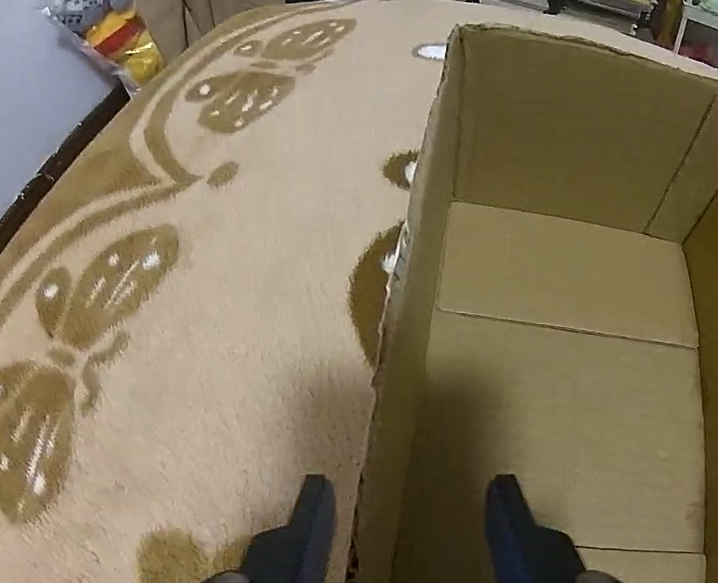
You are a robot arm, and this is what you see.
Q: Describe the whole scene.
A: A soft beige blanket with brown butterfly designs and curving lines covers a wide surface, and an open cardboard box with nothing in it rests on the right side. The two dark fingers of a gripper reach in from the bottom edge. In the top left corner, a clear plastic bag with colorful contents is partly visible near a pale wall.
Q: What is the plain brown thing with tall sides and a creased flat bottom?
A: An open cardboard box
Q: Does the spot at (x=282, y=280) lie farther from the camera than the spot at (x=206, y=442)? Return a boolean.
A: true
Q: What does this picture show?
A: An empty, open cardboard box sits on a beige blanket with brown butterfly patterns, with two dark gripper fingers at the bottom of the view.
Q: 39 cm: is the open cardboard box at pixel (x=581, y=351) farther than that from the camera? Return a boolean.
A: false
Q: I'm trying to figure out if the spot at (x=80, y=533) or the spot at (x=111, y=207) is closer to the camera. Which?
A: the spot at (x=80, y=533)
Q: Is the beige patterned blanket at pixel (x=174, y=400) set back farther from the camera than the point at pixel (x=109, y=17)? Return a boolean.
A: false
